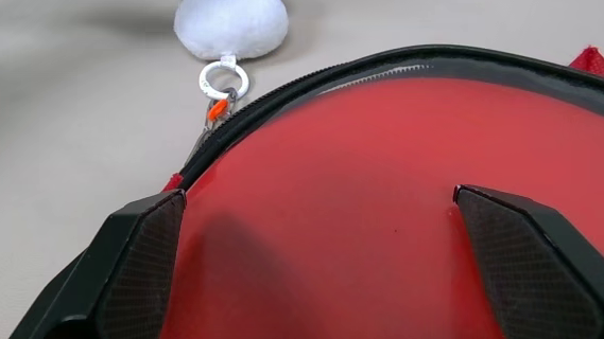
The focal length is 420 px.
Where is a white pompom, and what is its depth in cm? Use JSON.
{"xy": [230, 13], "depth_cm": 17.9}
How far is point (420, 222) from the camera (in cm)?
10.3
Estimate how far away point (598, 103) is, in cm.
12.7
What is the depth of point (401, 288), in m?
0.093
